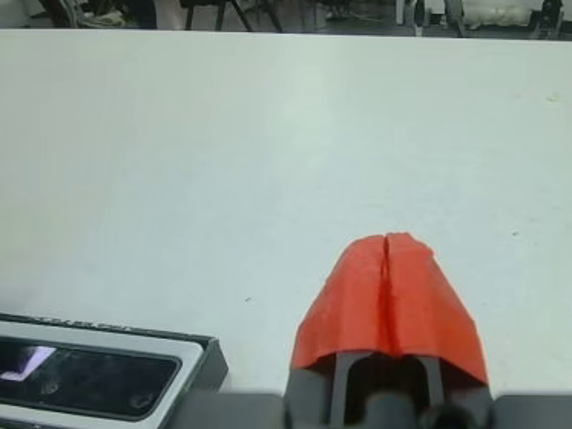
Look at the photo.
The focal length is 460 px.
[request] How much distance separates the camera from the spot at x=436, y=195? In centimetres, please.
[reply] About 28.5 cm from the camera.
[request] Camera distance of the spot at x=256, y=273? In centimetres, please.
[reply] That's 24.4 cm.
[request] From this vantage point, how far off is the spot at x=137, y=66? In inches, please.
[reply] Looks like 23.6 in.
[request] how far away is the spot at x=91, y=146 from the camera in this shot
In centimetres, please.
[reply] Depth: 41.2 cm.
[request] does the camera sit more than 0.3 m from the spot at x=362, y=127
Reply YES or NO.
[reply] YES.
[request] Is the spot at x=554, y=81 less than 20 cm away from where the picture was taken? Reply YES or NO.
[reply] NO.
